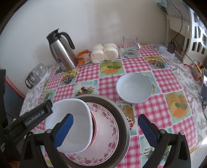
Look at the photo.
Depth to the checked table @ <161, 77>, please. About 276 millimeters
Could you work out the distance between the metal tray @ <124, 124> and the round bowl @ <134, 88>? About 131 millimeters
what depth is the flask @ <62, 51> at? About 359 millimeters
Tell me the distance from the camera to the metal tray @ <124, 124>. About 169 millimeters
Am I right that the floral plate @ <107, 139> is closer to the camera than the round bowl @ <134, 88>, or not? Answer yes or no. Yes
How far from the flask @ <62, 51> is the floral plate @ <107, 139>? About 460 millimeters
